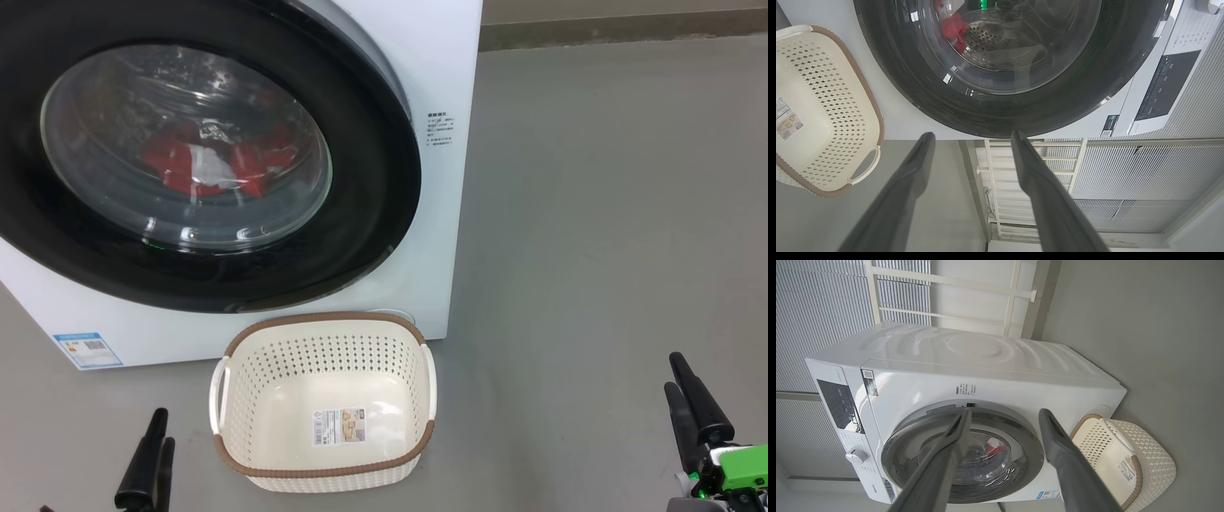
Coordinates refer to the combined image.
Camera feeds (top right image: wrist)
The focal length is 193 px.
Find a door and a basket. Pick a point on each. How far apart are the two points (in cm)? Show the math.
Door: pixel (909, 67), depth ≈ 37.5 cm
Basket: pixel (838, 98), depth ≈ 48.0 cm
Gap across the image ≈ 22.2 cm
Depth gap = 48.0 - 37.5 = 10.5 cm
Distance = √(gap across the image² + depth gap²) = √(22.2² + 10.5²) = 24.6 cm
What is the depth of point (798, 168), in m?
0.42
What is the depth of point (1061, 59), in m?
0.38
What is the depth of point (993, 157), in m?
1.99
